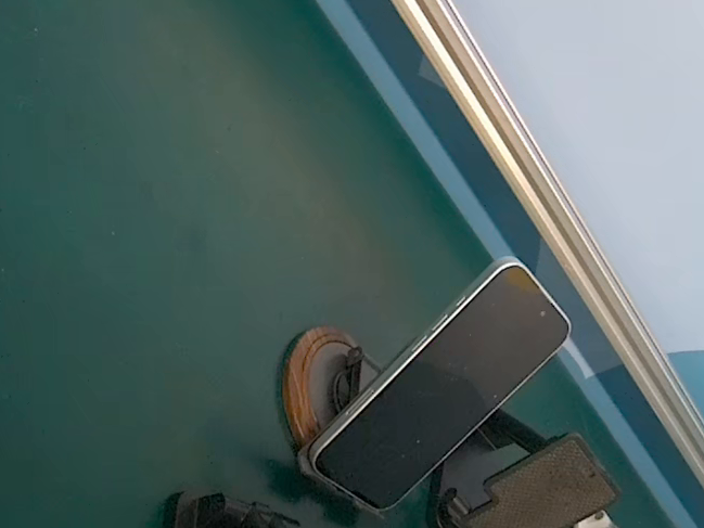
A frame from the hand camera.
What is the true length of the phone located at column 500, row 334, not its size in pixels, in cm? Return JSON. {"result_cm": 14.4}
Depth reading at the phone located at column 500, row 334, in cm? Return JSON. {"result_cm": 36.8}
